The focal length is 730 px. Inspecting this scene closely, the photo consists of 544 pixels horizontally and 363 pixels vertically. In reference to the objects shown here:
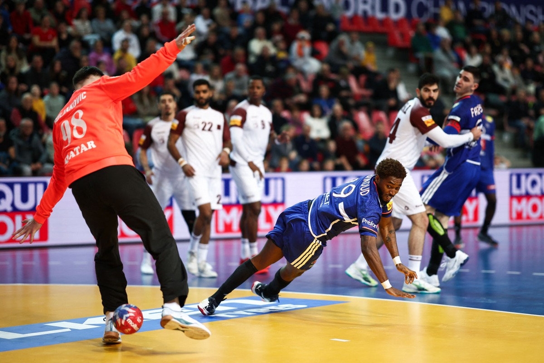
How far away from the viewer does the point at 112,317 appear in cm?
542

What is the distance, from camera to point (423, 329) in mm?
5836

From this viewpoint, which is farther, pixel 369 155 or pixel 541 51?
pixel 541 51

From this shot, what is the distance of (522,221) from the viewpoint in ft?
53.7

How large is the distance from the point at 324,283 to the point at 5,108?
26.4 feet

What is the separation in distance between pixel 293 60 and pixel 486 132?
726 centimetres

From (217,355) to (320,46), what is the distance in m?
15.4

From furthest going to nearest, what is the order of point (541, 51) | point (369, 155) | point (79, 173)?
point (541, 51) > point (369, 155) > point (79, 173)

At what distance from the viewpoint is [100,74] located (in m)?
5.62

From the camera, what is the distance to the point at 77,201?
533 centimetres

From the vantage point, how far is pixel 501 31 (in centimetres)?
2306

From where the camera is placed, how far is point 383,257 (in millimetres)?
10719

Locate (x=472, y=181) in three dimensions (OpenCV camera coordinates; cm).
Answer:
(232, -1, 851)

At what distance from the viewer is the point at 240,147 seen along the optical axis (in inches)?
378

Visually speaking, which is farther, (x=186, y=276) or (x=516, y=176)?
(x=516, y=176)

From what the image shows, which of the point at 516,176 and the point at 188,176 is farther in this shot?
the point at 516,176

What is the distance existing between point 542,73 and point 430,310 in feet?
58.5

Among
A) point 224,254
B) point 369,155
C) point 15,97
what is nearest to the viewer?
point 224,254

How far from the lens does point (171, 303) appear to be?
4.96 m

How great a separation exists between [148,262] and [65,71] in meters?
6.80

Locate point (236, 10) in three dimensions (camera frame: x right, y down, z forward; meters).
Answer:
(-0.94, -4.57, 19.59)

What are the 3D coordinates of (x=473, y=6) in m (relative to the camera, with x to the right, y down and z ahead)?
(6.59, -5.72, 23.97)

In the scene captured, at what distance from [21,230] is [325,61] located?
47.3ft
